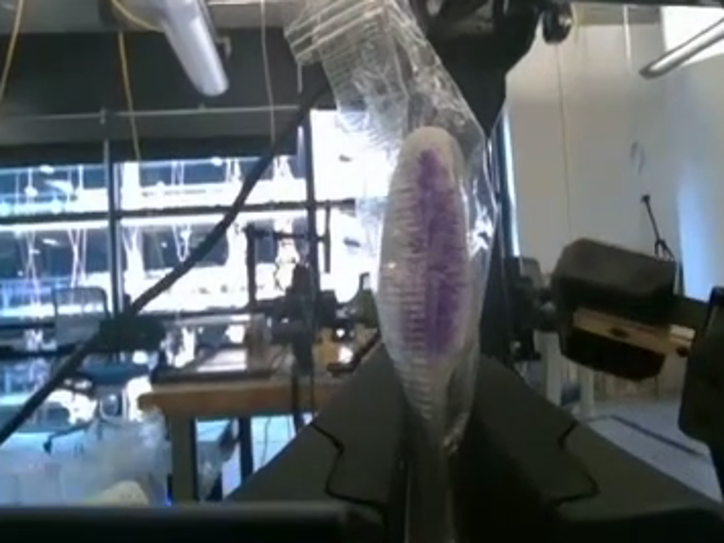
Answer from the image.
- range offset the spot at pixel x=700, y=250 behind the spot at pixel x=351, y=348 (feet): 6.4
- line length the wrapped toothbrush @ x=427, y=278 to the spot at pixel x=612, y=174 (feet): 14.5
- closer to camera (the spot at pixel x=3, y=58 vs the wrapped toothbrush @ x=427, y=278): wrapped toothbrush @ x=427, y=278
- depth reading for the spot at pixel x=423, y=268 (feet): 0.3
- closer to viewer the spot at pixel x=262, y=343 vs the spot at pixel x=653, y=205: spot at pixel x=262, y=343
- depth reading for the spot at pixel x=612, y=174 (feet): 13.7
